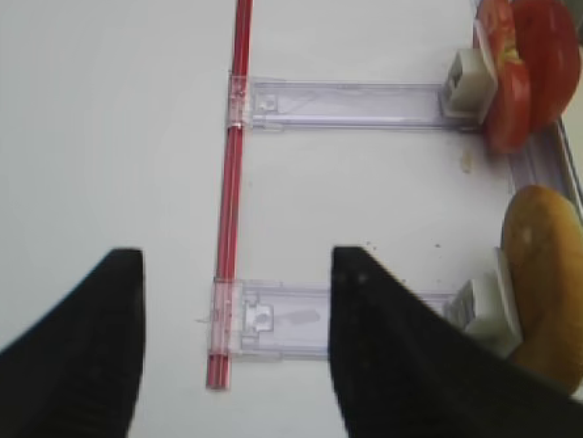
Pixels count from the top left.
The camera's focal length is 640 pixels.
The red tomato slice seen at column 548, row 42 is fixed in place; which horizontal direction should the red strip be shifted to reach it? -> right
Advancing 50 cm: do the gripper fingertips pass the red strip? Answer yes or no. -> yes
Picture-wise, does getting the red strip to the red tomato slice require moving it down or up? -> up
